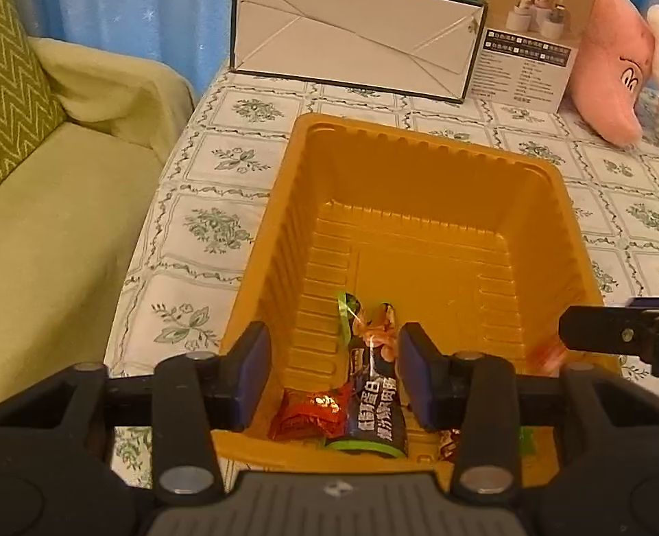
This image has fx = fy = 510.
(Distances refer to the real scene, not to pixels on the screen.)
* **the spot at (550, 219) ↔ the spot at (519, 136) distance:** 20.6 centimetres.
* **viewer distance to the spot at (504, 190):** 39.0 centimetres.
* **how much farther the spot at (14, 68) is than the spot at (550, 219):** 48.9 centimetres.
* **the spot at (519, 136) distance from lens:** 52.4 centimetres.
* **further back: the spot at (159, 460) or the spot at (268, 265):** The spot at (268, 265).
